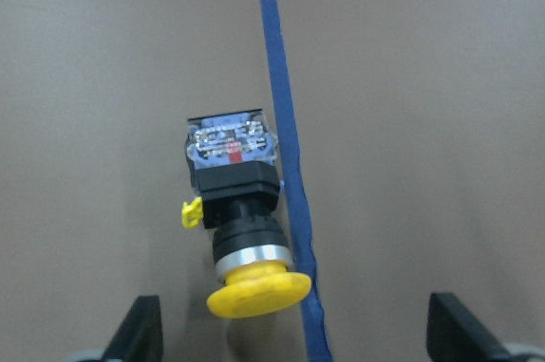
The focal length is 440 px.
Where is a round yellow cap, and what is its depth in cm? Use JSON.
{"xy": [260, 288], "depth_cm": 14.7}
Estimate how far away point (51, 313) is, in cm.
17.8
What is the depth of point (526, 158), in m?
0.227
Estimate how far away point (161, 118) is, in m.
0.223
